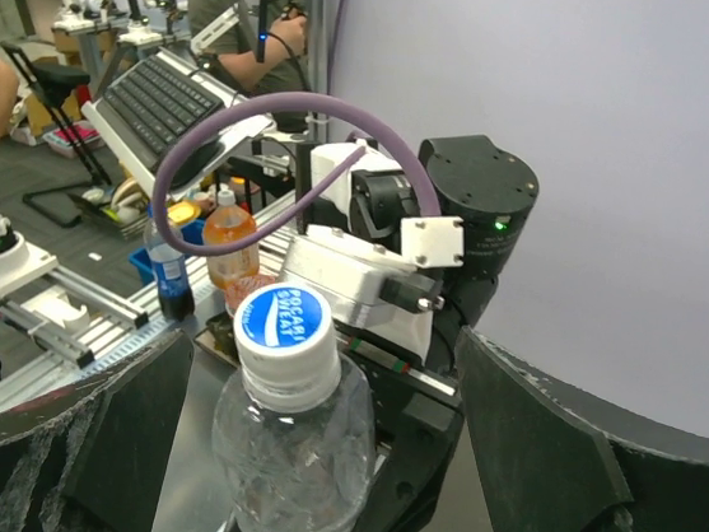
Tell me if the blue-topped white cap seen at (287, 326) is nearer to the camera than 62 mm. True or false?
false

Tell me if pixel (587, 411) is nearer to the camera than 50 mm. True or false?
false

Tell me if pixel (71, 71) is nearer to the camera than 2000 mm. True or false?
false

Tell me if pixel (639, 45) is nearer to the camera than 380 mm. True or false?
false

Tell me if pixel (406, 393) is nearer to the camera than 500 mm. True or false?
true

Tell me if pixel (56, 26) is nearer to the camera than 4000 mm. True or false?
true

